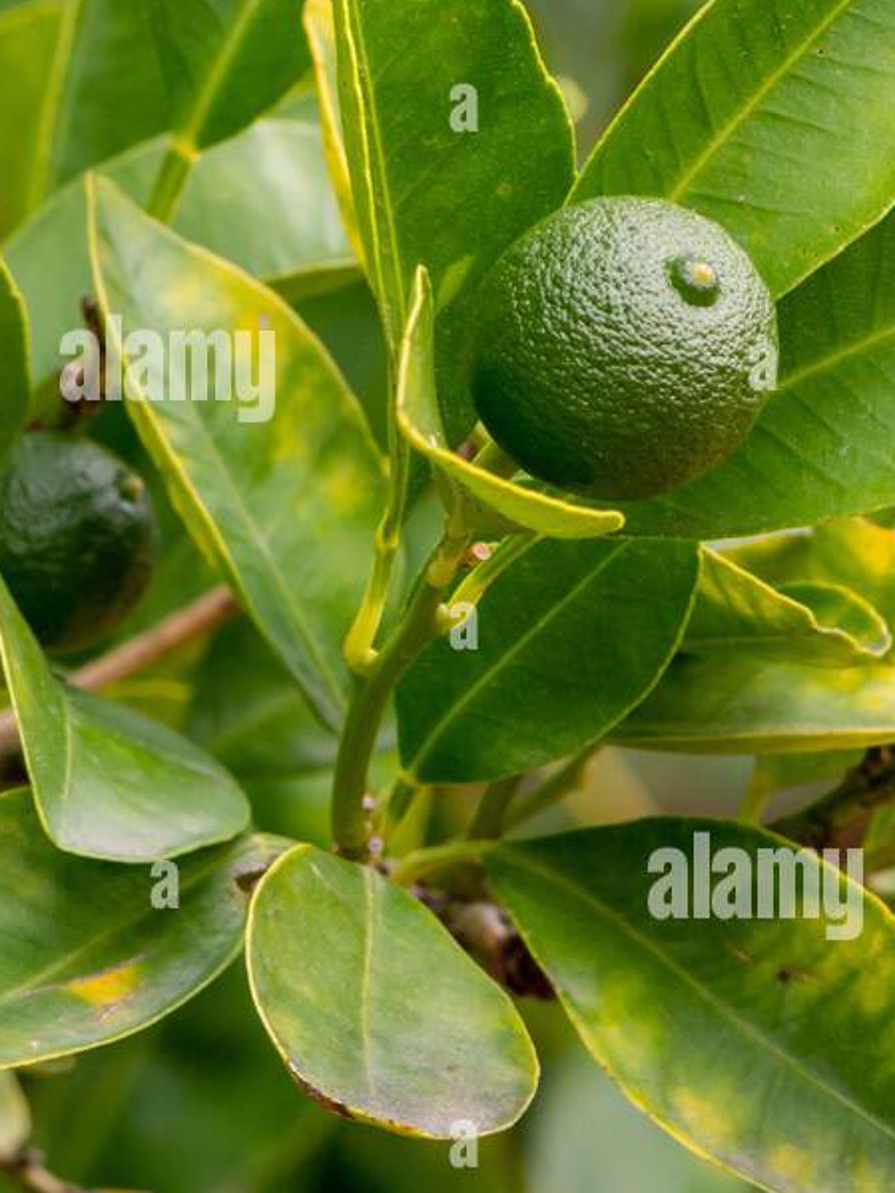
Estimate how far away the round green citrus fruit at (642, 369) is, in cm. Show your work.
Edge pixels: (470, 355), (780, 355)
True span: about 2.4 cm
Span in pixels = 780 - 470 = 310 px
Focal length: about 9330 px
Depth = focal length * true span / span in pixels = 9330 * 2.4 / 310 = 72.2 cm
